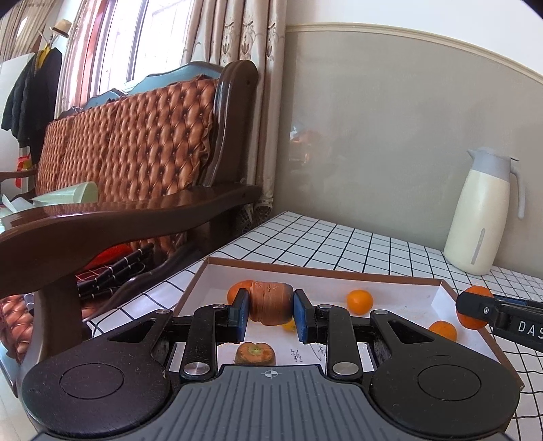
Out of the spot at column 170, row 262 and the spot at column 396, row 274, which one is the farther away? Format: JSON
Answer: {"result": "spot at column 170, row 262"}
Quick sanity check: the spot at column 480, row 289 more than 10 inches out from the camera? Format: JSON
Answer: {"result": false}
What's the range from the camera to the spot at column 304, row 265 (inches)? Format: JSON
Answer: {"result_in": 16.2}
I need to know which is nearer the camera, the spot at column 328, row 172 or the spot at column 416, row 272. Format: JSON
Answer: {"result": "spot at column 416, row 272"}
depth from camera for the spot at column 267, row 17
Report lengths in inches. Format: JSON
Answer: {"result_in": 20.7}
need distance the spot at column 304, row 265 to the spot at column 170, row 262
Report lengths in inches. Format: JSON
Answer: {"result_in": 11.6}
Kindly provide the distance between the spot at column 396, row 274 and the spot at column 267, row 17. Report lengths in inches. Format: JSON
Answer: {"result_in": 28.9}
